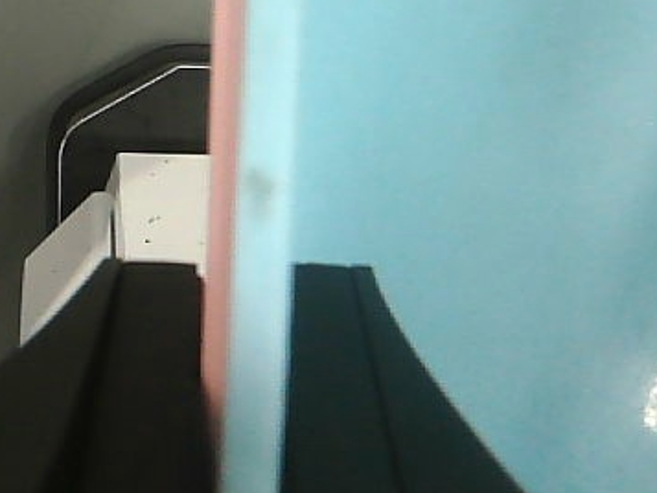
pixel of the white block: (x=159, y=210)
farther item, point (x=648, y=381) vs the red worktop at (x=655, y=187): not found
